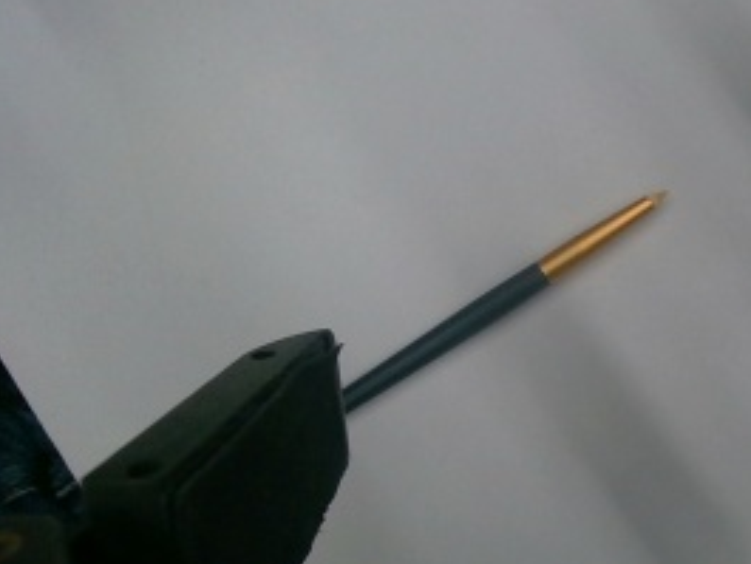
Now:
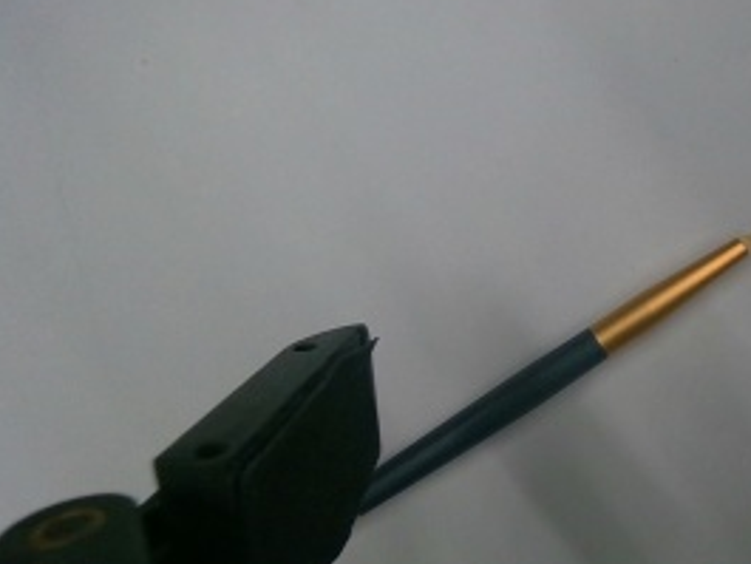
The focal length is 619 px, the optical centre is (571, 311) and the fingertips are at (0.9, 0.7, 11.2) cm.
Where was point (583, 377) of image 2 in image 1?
[532, 298]
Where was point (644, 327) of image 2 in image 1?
[578, 261]
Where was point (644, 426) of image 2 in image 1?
[588, 339]
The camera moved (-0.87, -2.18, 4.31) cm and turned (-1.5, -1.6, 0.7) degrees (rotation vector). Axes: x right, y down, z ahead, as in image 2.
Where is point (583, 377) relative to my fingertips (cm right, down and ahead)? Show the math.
Match in image 1: (532, 298)
Lens distortion: small
Corrected for the turn = (532, 298) rotated by (1.5, 1.6, -0.7) degrees = (549, 282)
Parallax in y = 282 - 377 = -95 px
Pixels from centre = 282 - 311 = -29 px
Depth = (focal length · move down - pixels from centre · move ahead) / parallax = (619 · (-2.18) - (-29) · 4.31) / (-95) = (-1349.42 - (-124.99)) / (-95) = -1224.43 / (-95) = 12.9 cm
Right of the camera = (x - centre x) · depth / focal length = (583 - 571) · 12.9 / 619 = 0.3 cm
Down from the camera = (y - centre y) · depth / focal length = (377 - 311) · 12.9 / 619 = 1.4 cm
From the fingertips = (right, down, depth) - fingertips = (0.3, 1.4, 12.9) - (0.9, 0.7, 11.2) = (-0.6, 0.7, 1.7) cm
Between the fingers? maybe
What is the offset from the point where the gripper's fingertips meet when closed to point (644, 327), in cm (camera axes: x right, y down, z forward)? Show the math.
Match in image 1: (578, 261)
Lens distortion: small
Corrected for the turn = (578, 261) rotated by (1.5, 1.6, -0.7) degrees = (595, 244)
Parallax in y = 244 - 327 = -83 px
Pixels from centre = 244 - 311 = -67 px
Depth = (focal length · move down - pixels from centre · move ahead) / parallax = (619 · (-2.18) - (-67) · 4.31) / (-83) = (-1349.42 - (-288.77)) / (-83) = -1060.65 / (-83) = 12.8 cm
Right of the camera = (x - centre x) · depth / focal length = (644 - 571) · 12.8 / 619 = 1.5 cm
Down from the camera = (y - centre y) · depth / focal length = (327 - 311) · 12.8 / 619 = 0.3 cm
From the fingertips = (right, down, depth) - fingertips = (1.5, 0.3, 12.8) - (0.9, 0.7, 11.2) = (0.6, -0.4, 1.6) cm
Between the fingers? no
